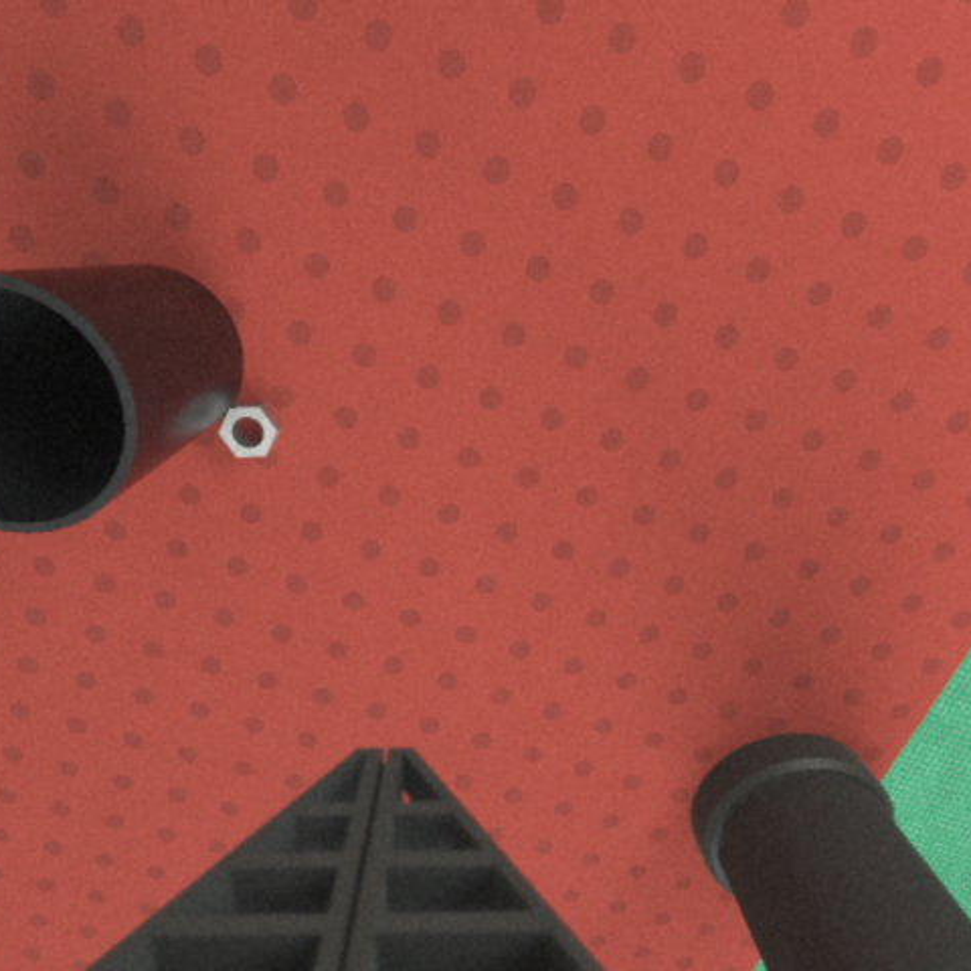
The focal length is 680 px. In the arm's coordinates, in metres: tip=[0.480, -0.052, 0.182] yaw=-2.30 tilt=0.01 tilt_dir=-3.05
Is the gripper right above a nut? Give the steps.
Nut: pixel (239, 439)
Going straight down, the gripper lands at: (428, 419)
Error right in the picture ≈ -0.073 m
Error up in the picture ≈ -0.005 m
Picture right, in the arm's axes = (cos(yaw), sin(yaw)) = (cos(-2.30), sin(-2.30)) = (-0.666, -0.746)
Picture up, in the arm's axes = (-sin(yaw), cos(yaw)) = (0.746, -0.666)
Move = error right · picture right + error up · picture up = -0.073 · (-0.666, -0.746) + (-0.005) · (0.746, -0.666) = (0.045, 0.058) m
Target = tip + move = (0.480, -0.052) + (0.045, 0.058) = (0.525, 0.006) m
Length of the move = √(0.045² + 0.058²) = 0.073 m
Lined up (within 0.02 m)? 0.073 ≥ 0.02, so no
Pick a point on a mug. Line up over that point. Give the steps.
Mug: pixel (41, 391)
Going straight down, the gripper lands at: (428, 419)
Error right in the picture ≈ -0.133 m
Error up in the picture ≈ 0.020 m
Picture right, in the arm's axes = (cos(yaw), sin(yaw)) = (cos(-2.30), sin(-2.30)) = (-0.666, -0.746)
Picture up, in the arm's axes = (-sin(yaw), cos(yaw)) = (0.746, -0.666)
Move = error right · picture right + error up · picture up = -0.133 · (-0.666, -0.746) + 0.020 · (0.746, -0.666) = (0.103, 0.086) m
Target = tip + move = (0.480, -0.052) + (0.103, 0.086) = (0.583, 0.034) m
Length of the move = √(0.103² + 0.086²) = 0.134 m
Lined up before moving (within 0.02 m)? 0.134 ≥ 0.02, so no
